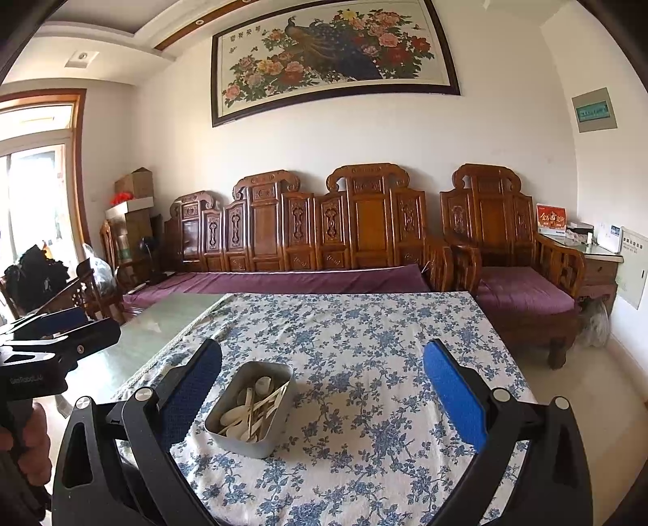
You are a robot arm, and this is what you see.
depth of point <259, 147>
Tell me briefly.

Somewhere near 158 centimetres.

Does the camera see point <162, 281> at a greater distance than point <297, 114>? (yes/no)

yes

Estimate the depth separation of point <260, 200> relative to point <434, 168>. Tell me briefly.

Roughly 29 centimetres farther from the camera.

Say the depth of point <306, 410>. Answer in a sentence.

That's 44 centimetres.

